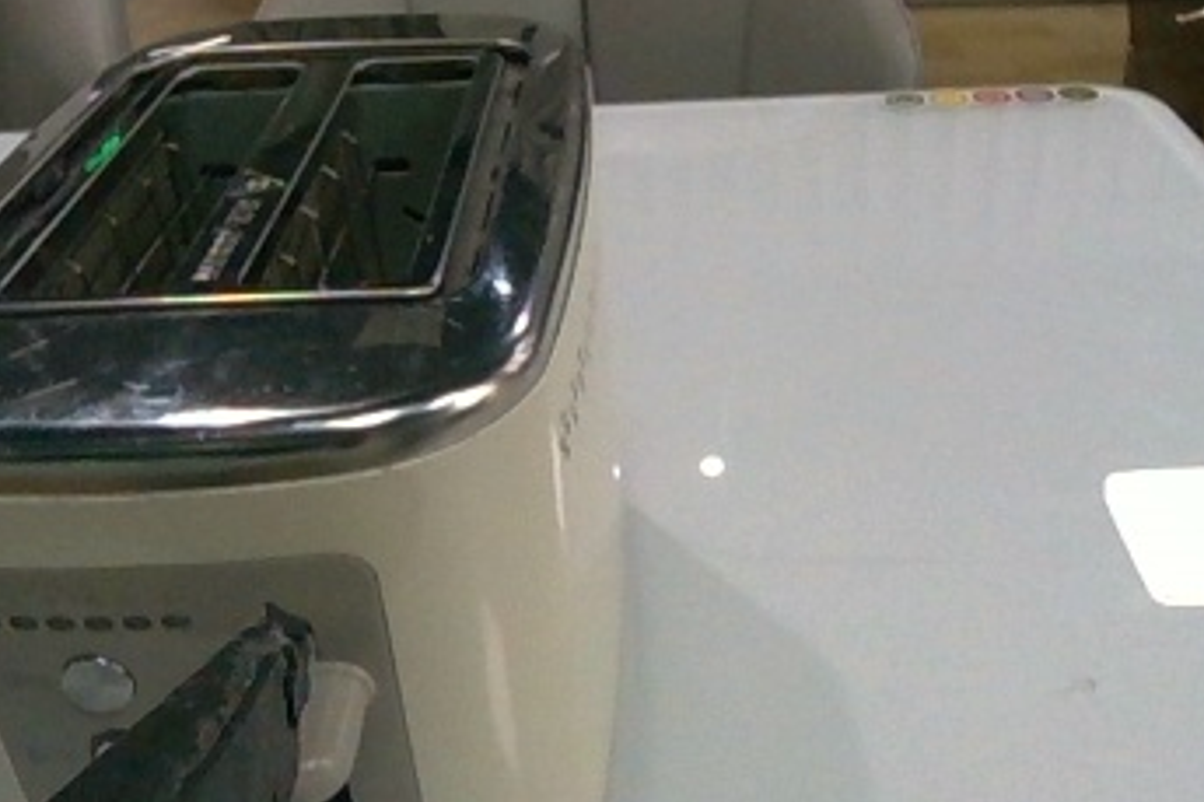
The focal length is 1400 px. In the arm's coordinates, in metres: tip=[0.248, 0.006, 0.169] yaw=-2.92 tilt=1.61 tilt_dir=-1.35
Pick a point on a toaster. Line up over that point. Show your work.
Toaster: at (229, 478)
Spot straight below the gripper: below the image
Error right in the image ≈ -0.097 m
Error up in the image ≈ 0.129 m
Image right, in the arm's axes = (cos(yaw), sin(yaw)) = (cos(-2.92), sin(-2.92)) = (-0.976, -0.220)
Image up, in the arm's axes = (-sin(yaw), cos(yaw)) = (0.220, -0.976)
Move = error right × image right + error up × image up = -0.097 × (-0.976, -0.220) + 0.129 × (0.220, -0.976) = (0.123, -0.105) m
Target = tip + move = (0.248, 0.006) + (0.123, -0.105) = (0.371, -0.099) m
Distance to move = √(0.123² + (-0.105)²) = 0.162 m
Lined up already (within 0.02 m)? 0.162 ≥ 0.02, so no
